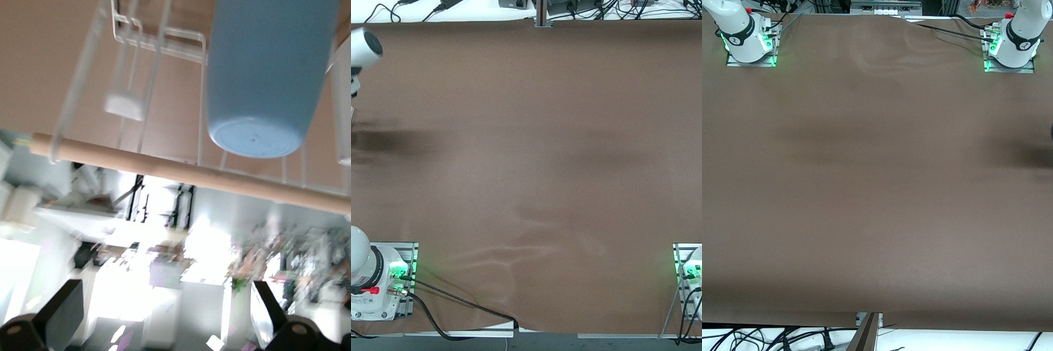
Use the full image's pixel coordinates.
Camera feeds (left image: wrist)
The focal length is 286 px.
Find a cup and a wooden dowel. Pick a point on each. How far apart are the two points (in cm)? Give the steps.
Cup: at (270, 75), depth ≈ 16.4 cm
Wooden dowel: at (199, 174), depth ≈ 19.0 cm
Offset in the image plane ≈ 7.0 cm
Depth offset = 19.0 − 16.4 = 2.6 cm
Distance = √(offset in the image plane² + depth offset²) = √(7.0² + 2.6²) = 7.5 cm
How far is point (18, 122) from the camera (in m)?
0.538
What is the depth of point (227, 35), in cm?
18.7
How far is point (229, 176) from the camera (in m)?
0.194
